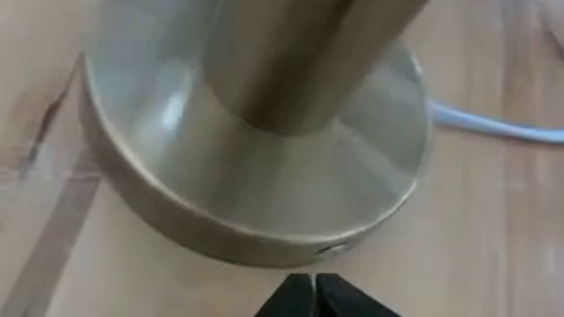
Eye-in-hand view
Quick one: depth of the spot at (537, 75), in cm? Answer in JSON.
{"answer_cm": 21.8}
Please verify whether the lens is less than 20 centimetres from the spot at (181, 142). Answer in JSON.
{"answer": true}
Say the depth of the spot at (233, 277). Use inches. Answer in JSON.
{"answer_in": 5.2}
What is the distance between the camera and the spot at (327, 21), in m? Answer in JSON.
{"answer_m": 0.101}
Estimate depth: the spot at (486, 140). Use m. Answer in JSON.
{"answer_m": 0.190}
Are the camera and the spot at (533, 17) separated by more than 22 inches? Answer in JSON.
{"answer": false}
